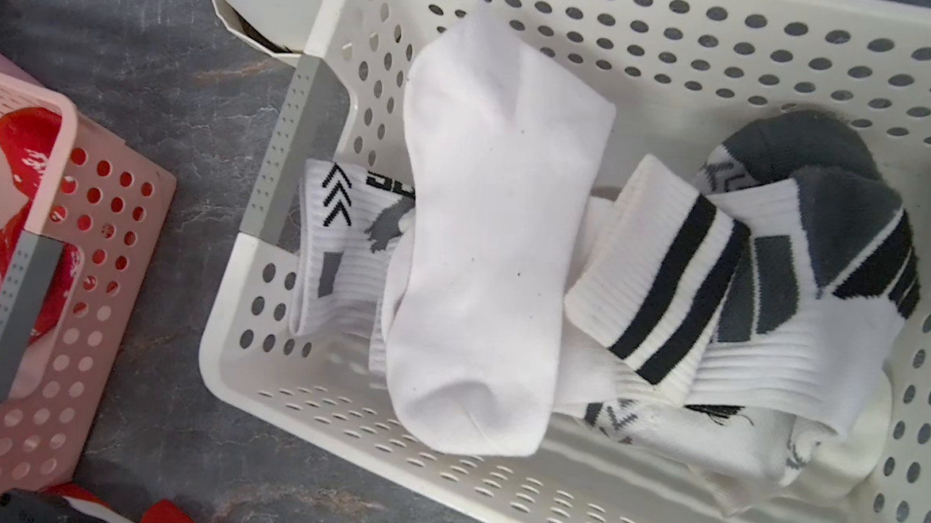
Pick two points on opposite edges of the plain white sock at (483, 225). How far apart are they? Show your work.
Real size ~ 16.4 cm
Edges: (436, 450), (523, 41)
Size in the image = sqrt((523 - 436)**2 + (450 - 41)**2) = 418 px
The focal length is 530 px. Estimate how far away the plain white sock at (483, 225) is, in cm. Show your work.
Depth = focal length * real size / size in the image = 530 * 16.4 / 418 = 20.8 cm
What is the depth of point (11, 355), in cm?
25.6
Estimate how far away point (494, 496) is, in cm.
20.9
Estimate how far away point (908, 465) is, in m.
0.21
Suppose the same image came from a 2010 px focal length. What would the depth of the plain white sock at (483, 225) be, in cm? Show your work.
Depth = focal length * real size / size in the image = 2010 * 16.4 / 418 = 78.9 cm
